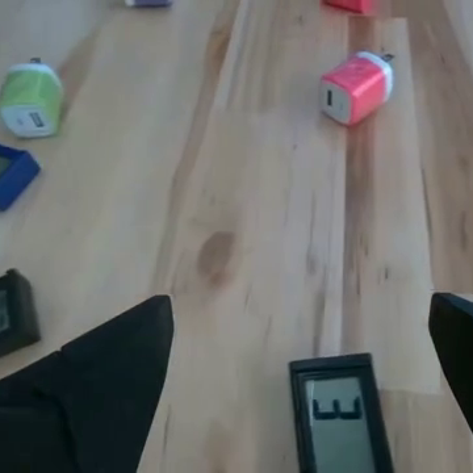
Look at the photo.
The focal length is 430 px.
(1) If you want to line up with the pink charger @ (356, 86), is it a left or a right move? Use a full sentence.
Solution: The lateral correction needed for the pink charger @ (356, 86) is to the right.
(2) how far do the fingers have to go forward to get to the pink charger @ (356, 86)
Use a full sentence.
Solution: Looking down the gripper's axis, the fingertips are behind the pink charger @ (356, 86) by 16.7 cm.
